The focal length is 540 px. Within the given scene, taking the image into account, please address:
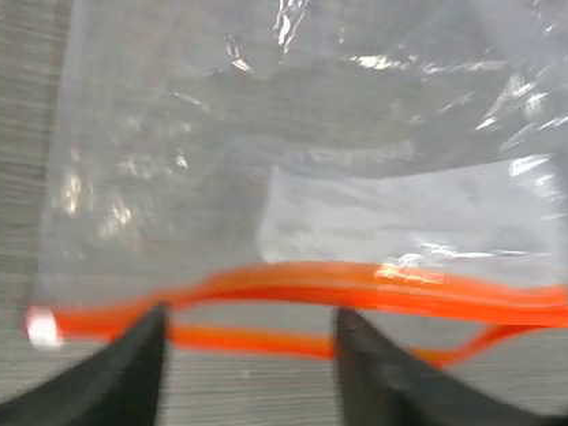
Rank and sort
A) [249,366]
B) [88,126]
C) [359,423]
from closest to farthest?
1. [359,423]
2. [88,126]
3. [249,366]

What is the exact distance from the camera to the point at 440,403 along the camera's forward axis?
0.269ft

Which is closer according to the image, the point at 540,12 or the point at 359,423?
the point at 359,423

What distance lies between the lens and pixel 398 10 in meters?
0.382

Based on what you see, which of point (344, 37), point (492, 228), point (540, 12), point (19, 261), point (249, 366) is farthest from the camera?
point (540, 12)

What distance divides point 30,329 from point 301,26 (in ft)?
0.777

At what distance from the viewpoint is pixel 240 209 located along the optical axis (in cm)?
31.2

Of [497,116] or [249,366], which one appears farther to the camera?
[497,116]

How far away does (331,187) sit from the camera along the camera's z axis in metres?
0.340

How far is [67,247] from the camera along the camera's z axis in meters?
0.267

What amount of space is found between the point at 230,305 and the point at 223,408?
5.9cm

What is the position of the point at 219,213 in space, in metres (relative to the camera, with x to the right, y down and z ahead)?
(-0.037, 0.001, 0.305)

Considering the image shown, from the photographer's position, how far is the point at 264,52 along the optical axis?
12.99 inches

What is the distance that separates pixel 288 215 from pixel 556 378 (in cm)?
26.8

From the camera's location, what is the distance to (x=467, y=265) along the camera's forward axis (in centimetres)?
38.5

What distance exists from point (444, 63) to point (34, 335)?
0.322 meters

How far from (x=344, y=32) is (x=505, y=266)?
8.17 inches

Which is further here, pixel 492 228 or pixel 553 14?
pixel 553 14

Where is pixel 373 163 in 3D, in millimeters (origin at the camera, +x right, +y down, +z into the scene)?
(58, -32, 357)

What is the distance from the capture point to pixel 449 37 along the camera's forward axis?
0.401 metres

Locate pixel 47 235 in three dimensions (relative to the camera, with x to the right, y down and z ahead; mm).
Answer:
(-118, 11, 264)

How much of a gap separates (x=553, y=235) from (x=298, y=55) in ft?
0.835

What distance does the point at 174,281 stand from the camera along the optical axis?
0.289 m
